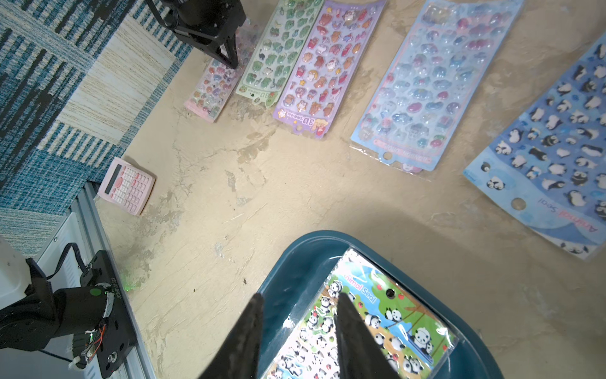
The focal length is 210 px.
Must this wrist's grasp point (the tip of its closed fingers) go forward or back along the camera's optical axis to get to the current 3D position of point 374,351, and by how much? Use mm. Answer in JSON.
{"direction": "back", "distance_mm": 30}

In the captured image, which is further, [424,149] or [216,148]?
[216,148]

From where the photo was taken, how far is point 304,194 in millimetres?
270

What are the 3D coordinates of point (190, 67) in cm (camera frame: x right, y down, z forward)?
(-23.7, -24.4, 46.4)

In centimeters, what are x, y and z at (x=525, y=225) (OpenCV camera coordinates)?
(18.9, 3.0, 17.8)

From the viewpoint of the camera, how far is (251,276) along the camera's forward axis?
0.271 metres

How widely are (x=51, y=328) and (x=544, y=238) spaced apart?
0.571 meters

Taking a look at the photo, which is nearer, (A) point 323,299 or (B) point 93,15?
(A) point 323,299

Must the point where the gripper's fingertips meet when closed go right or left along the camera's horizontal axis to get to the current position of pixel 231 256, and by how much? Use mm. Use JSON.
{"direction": "left", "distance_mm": 93}

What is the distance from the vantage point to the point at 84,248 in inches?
17.78

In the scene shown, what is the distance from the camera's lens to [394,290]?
0.184 metres

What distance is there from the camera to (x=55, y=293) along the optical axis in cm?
32.2

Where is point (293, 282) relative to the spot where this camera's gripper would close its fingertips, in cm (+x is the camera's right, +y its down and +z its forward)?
(-0.7, 3.9, 12.1)

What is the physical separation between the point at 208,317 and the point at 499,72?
0.425 metres

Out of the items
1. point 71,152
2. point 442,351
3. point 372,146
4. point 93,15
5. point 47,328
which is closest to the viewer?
point 442,351

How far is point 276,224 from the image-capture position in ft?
0.905

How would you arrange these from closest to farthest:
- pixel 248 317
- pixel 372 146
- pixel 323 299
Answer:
pixel 248 317
pixel 323 299
pixel 372 146

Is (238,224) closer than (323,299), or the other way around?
(323,299)

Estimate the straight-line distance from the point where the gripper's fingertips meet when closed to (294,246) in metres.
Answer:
0.094

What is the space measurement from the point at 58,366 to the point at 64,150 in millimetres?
395

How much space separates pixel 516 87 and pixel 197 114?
45.6 centimetres

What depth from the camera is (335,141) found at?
0.273 meters

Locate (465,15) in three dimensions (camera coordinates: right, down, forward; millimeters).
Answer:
(191, -185, 243)

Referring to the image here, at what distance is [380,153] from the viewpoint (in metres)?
0.243

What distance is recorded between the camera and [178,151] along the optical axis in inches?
15.81

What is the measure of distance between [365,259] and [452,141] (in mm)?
143

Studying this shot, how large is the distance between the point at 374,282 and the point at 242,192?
0.207 meters
